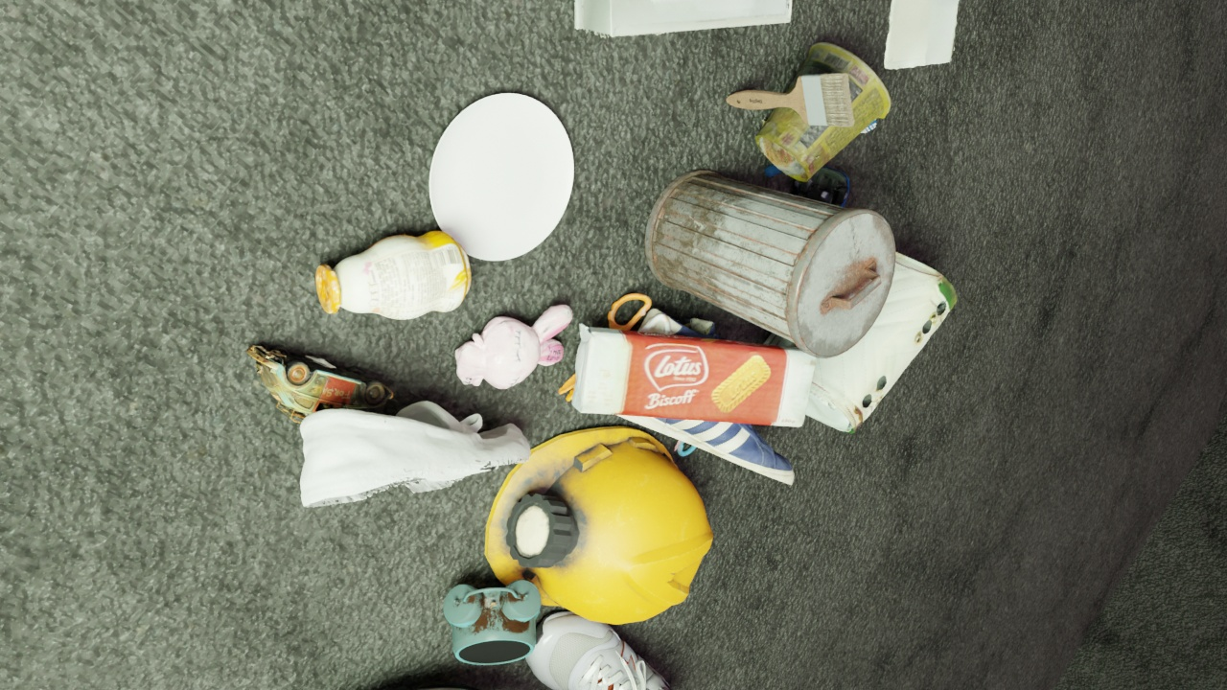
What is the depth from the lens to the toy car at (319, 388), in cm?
65.4
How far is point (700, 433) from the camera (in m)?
0.845
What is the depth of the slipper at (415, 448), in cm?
68.9
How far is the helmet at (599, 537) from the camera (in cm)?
87.7
